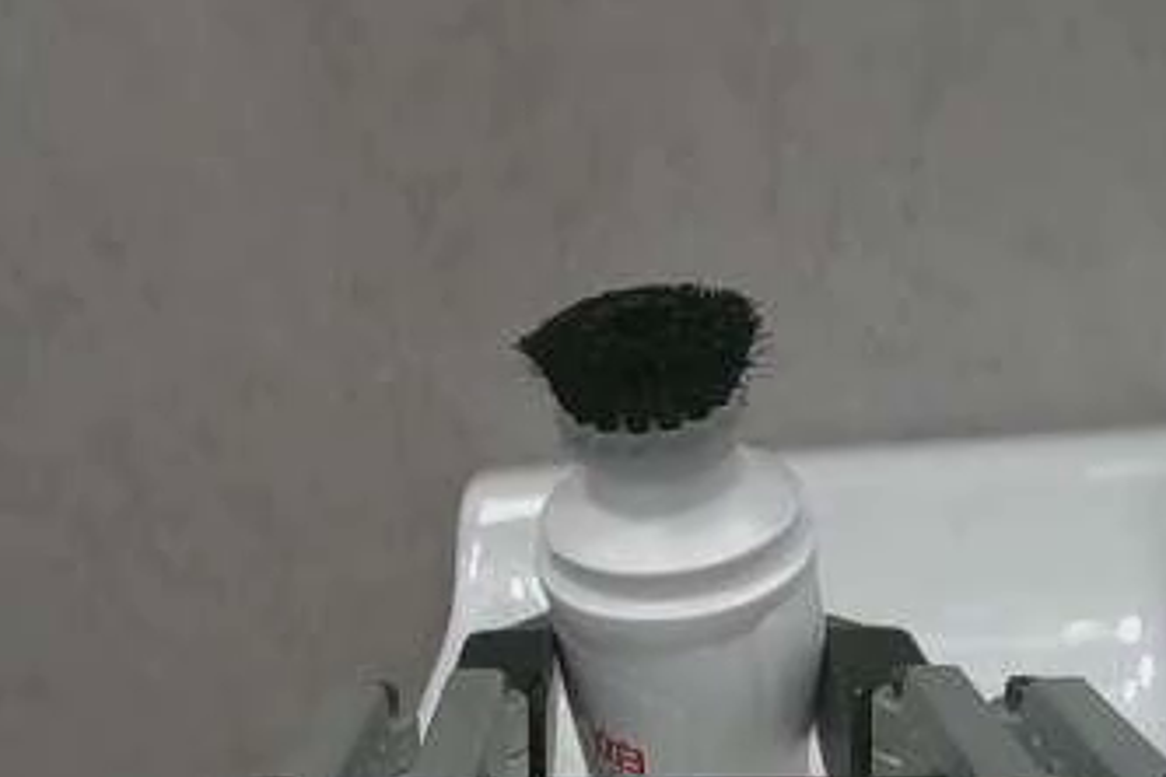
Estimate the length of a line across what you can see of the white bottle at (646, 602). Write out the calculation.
Real size: about 3.7 cm
Endpoints: (552, 613), (813, 584)
Size in the image = sqrt((813 - 552)^2 + (613 - 584)^2) = 263 px
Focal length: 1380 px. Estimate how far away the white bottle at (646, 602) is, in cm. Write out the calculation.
Distance = focal length * real size / size in the image = 1380 * 3.7 / 263 = 19.4 cm
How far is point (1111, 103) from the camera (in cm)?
39.5
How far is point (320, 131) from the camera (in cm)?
42.3
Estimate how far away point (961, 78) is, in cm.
39.8
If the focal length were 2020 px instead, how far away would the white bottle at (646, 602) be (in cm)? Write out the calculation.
Distance = focal length * real size / size in the image = 2020 * 3.7 / 263 = 28.4 cm
